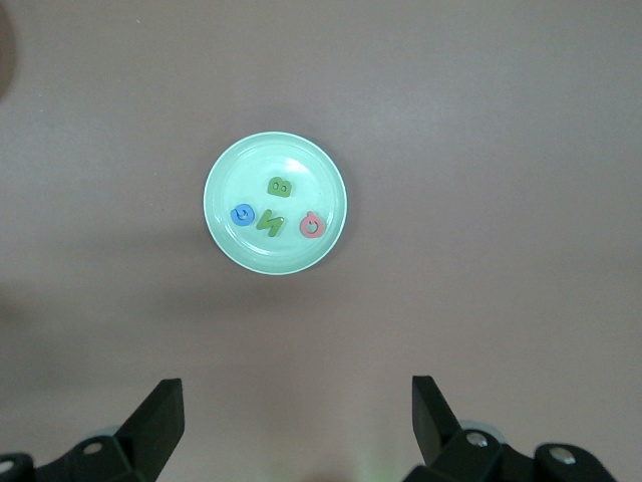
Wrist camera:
> What distance is the mint plate near (x=276, y=251) from the camera at?
569 mm.
> Roughly how far is pixel (x=313, y=439) from the mint plate near (x=276, y=251) in the actual scene?
322 mm.
> Which has the larger depth value, pixel (x=443, y=73) or pixel (x=624, y=400)?
Pixel (x=624, y=400).
